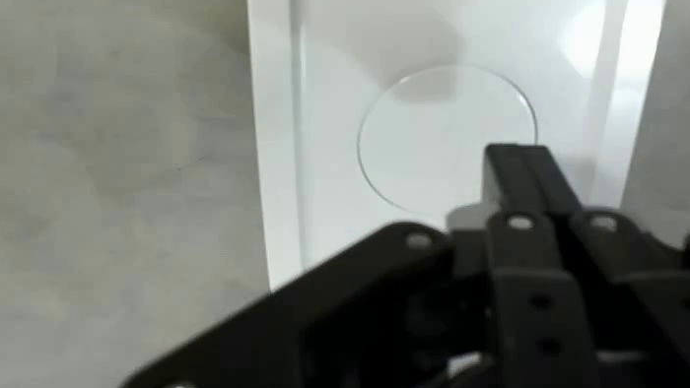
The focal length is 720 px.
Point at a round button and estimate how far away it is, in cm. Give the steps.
Pixel: (452, 109)
Edges: (382, 196), (499, 76)
Apparent size = √((499 − 382)² + (196 − 76)²) = 168 px
Actual size ≈ 4.9 cm
Depth = focal length × actual size ÷ apparent size = 720 × 4.9 ÷ 168 = 21.0 cm
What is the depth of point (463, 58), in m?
0.194
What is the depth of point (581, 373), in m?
0.083
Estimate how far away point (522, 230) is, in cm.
12.4
